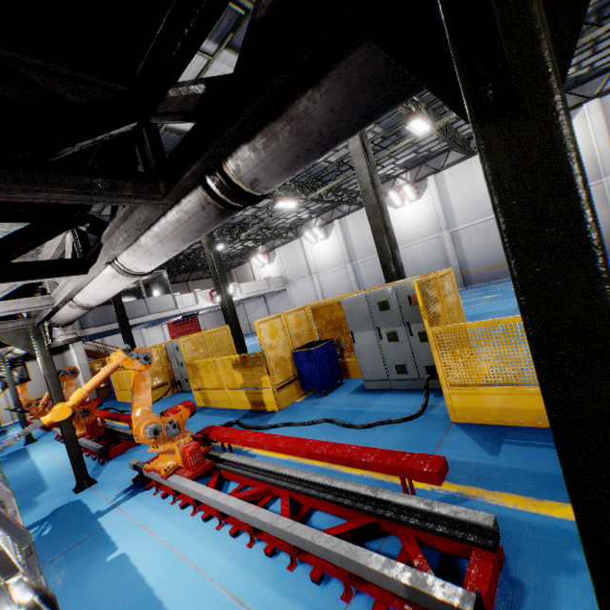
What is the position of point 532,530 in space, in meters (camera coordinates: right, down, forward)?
(1.97, 1.95, 2.66)

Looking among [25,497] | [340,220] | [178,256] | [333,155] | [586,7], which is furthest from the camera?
[178,256]

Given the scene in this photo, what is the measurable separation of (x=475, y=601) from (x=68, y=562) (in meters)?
4.87

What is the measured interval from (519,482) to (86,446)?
366 inches

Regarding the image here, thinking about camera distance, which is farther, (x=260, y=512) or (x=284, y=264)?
(x=284, y=264)

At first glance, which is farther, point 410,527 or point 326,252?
point 326,252

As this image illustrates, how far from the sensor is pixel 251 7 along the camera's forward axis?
228 inches

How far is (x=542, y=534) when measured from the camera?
8.55 feet

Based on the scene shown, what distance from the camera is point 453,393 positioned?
465 centimetres

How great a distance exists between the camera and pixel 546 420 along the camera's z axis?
3.99 m

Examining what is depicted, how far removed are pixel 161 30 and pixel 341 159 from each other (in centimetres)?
1630

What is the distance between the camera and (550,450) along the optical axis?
3562mm

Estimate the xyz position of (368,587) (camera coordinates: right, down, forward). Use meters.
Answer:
(0.51, 2.29, 2.49)

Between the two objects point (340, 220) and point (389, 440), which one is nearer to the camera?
point (389, 440)

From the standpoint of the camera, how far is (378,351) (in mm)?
6779

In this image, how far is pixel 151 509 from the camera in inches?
185

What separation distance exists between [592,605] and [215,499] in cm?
350

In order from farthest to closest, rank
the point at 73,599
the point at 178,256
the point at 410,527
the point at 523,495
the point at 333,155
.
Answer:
the point at 178,256, the point at 333,155, the point at 73,599, the point at 523,495, the point at 410,527

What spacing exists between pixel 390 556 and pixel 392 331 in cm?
417

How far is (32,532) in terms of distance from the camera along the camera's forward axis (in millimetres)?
5007

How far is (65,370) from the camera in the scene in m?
9.07

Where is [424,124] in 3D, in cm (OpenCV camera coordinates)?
(470, -713, 1213)

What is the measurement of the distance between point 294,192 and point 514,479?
18360 millimetres
